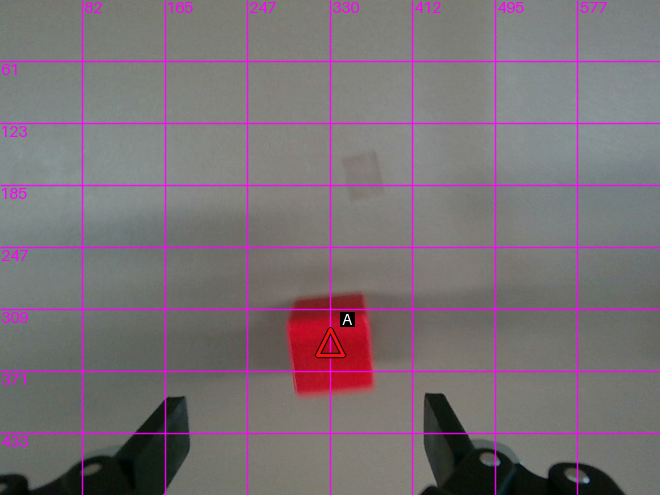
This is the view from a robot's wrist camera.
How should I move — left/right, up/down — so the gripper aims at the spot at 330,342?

Right: 0.9cm, then up: 0.1cm.

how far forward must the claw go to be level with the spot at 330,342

7.6cm.

